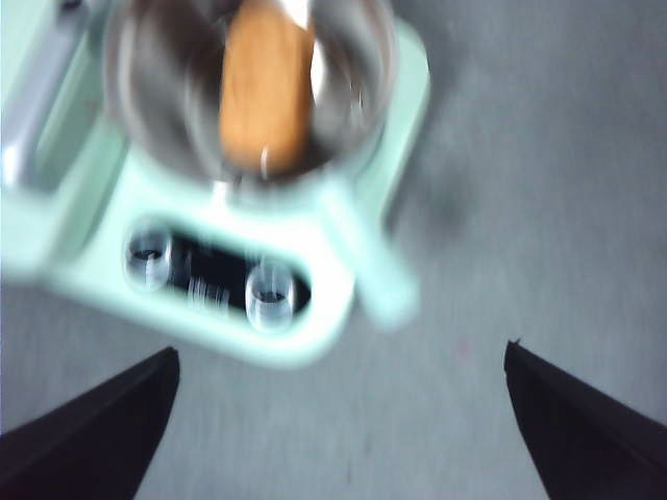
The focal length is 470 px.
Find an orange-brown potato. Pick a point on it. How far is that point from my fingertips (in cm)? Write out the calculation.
Where the fingertips would meet: pixel (345, 361), depth ~ 12.3 cm
Orange-brown potato: pixel (266, 85), depth ~ 25.2 cm
Forward = object depth - fingertip depth = 25.2 - 12.3 = 12.9 cm
Right of the fingertips ~ -4.1 cm
Down from the fingertips ~ -11.7 cm
Straight-line distance = sqrt(forward**2 + right**2 + down**2) = sqrt(12.9**2 + (-4.1)**2 + (-11.7)**2) = 17.9 cm
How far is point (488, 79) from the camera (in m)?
0.385
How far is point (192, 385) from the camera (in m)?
0.374
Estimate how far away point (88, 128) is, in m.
0.298
